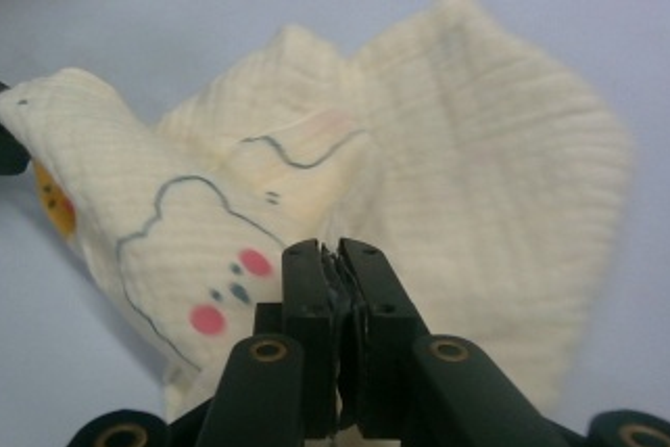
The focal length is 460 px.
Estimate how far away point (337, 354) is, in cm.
8.5
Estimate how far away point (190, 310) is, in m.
0.115
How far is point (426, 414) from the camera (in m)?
0.064
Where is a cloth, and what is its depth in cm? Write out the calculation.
Pixel: (428, 147)
Edges: (91, 273), (624, 183)
Size in pixels = sqrt((624 - 91)**2 + (273 - 183)**2) = 541 px
True size ~ 18.9 cm
Distance from the camera = focal length * true size / size in pixels = 460 * 18.9 / 541 = 16.1 cm
